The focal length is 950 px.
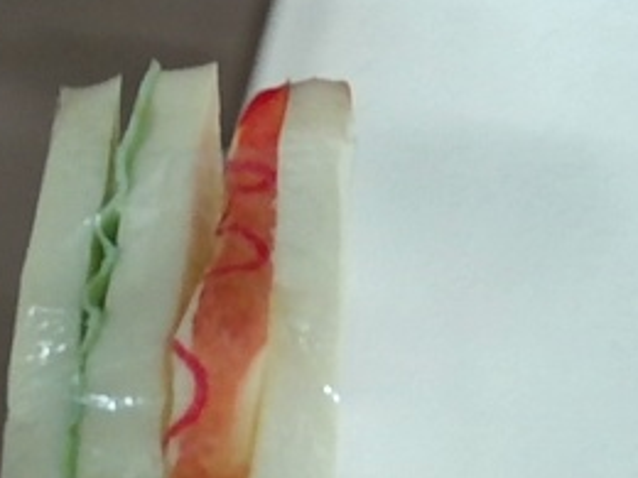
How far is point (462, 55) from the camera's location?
25.8 cm

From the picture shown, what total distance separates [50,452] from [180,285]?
1.09 inches

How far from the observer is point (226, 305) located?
130 mm

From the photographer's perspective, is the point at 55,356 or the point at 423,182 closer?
the point at 55,356

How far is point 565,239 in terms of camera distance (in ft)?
0.896

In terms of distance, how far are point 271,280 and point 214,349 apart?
1.3 cm

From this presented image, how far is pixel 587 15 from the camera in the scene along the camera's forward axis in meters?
0.254

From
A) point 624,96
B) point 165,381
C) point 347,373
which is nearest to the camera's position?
point 165,381

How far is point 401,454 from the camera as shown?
295 millimetres

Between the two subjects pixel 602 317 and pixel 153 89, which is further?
pixel 602 317

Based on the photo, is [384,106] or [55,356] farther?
[384,106]

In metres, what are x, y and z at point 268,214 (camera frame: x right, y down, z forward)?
(-0.007, -0.004, 0.137)

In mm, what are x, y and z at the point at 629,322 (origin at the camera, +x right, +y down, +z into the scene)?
(90, 24, 280)

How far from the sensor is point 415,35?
25.7 cm

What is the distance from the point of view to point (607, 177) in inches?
10.53

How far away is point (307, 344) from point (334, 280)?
0.033 ft

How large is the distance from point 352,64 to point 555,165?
2.49 inches

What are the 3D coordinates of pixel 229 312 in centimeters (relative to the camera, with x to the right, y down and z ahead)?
(-1.2, 1.0, 12.9)

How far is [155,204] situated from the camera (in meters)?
0.137

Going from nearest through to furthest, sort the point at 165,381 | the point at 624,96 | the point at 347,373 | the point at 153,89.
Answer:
the point at 165,381, the point at 153,89, the point at 624,96, the point at 347,373

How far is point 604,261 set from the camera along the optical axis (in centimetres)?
27.5

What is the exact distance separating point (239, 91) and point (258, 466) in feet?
0.527
